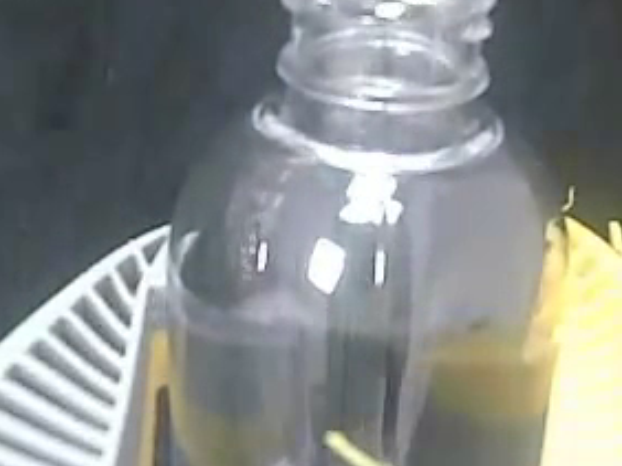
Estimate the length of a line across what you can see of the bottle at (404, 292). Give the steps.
Actual size: about 3.9 cm
Edges: (170, 292), (539, 292)
Size in pixels = 539 - 170 = 369 px
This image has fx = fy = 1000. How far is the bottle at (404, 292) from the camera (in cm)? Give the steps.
Distance from the camera = focal length * actual size / size in pixels = 1000 * 3.9 / 369 = 10.6 cm
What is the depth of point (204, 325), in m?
0.103
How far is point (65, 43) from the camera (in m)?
0.183
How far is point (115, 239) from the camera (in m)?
0.172
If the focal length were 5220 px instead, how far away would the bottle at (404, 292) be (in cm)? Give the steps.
Distance from the camera = focal length * actual size / size in pixels = 5220 * 3.9 / 369 = 55.2 cm
